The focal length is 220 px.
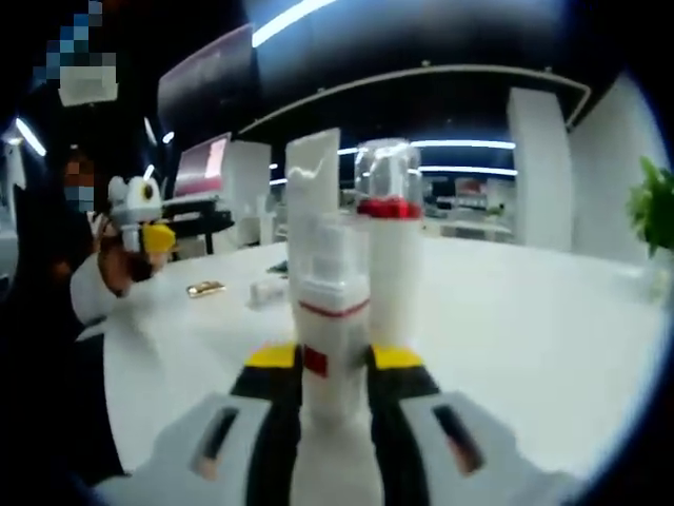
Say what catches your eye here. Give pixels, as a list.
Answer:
- red band (333, 314)

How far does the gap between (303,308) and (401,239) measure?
0.216 feet

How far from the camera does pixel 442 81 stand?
2.111m

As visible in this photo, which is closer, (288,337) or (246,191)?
(288,337)

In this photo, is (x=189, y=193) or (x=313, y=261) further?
(x=189, y=193)

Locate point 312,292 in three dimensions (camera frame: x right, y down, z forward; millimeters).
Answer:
(-10, 18, 93)

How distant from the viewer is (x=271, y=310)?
27.6cm

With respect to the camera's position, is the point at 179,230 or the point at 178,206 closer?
the point at 179,230

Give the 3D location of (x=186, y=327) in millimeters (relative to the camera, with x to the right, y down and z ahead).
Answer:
(-178, 93, 209)

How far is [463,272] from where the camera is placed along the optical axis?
16.31 inches

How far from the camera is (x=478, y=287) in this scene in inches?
12.81

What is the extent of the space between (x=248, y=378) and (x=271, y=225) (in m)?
3.897

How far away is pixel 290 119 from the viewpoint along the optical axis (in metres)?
3.873

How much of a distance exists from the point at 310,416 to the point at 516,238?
305.5 cm

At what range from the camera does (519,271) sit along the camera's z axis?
1.297 ft

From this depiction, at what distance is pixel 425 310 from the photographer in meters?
0.263

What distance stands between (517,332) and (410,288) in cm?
18.3

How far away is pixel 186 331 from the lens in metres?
0.201
